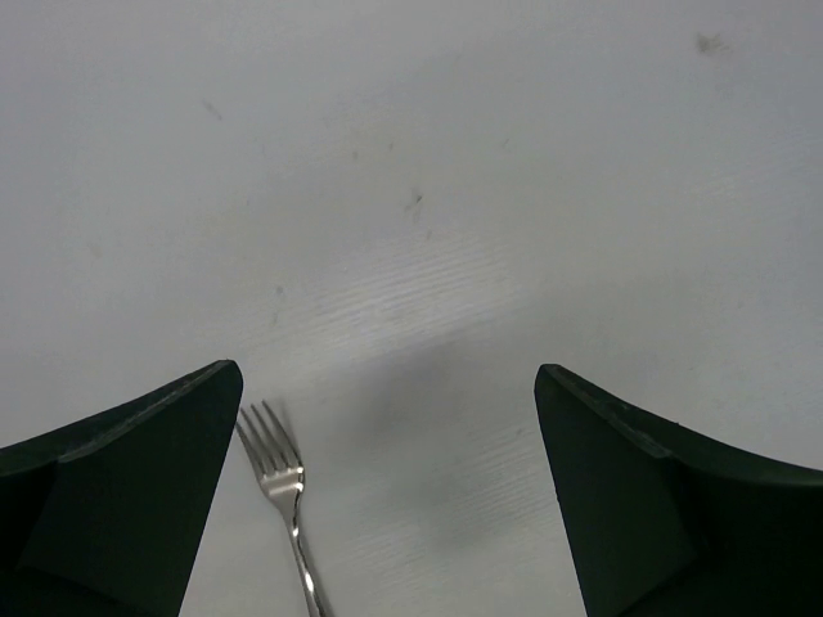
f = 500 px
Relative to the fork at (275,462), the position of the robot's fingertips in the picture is higher.
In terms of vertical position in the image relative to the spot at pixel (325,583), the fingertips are further up.
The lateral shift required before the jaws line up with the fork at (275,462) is 6.6cm left.
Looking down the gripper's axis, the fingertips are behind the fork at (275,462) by 3.1cm.
